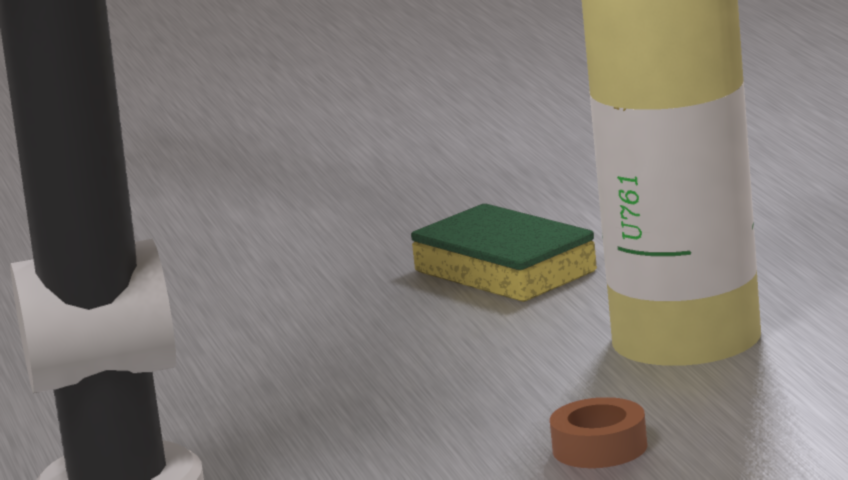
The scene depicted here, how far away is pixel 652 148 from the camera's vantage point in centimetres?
163.4

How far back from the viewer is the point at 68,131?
55.48 inches

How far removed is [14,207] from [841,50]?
0.64m

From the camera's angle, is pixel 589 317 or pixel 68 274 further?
pixel 589 317

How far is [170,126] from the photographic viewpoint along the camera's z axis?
2.23 metres

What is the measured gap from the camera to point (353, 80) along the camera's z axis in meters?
2.30

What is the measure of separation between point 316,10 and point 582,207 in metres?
0.62

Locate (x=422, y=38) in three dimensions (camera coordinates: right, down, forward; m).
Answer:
(-0.001, -0.165, 2.391)

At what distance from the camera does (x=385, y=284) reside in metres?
1.85

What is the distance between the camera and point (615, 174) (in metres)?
1.65

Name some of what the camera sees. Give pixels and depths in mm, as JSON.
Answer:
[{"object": "sponge", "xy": [504, 251], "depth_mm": 1808}]

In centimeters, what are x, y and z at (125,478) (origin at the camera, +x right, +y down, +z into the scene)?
(-15.4, 12.3, 150.5)

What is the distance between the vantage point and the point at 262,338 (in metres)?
1.79

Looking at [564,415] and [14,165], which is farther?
[14,165]

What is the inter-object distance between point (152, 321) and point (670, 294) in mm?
336

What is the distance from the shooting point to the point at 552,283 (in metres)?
1.81

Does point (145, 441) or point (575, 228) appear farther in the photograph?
point (575, 228)

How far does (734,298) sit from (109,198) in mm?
410
